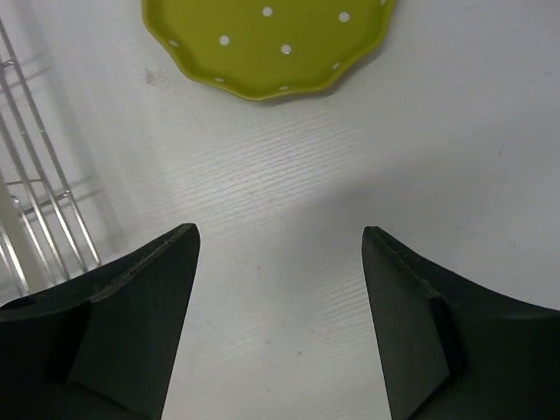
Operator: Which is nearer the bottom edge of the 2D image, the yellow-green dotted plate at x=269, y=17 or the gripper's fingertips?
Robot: the gripper's fingertips
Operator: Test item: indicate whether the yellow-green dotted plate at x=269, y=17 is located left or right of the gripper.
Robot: left
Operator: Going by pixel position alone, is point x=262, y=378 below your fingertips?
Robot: yes
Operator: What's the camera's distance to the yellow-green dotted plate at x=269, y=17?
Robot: 28.6 cm
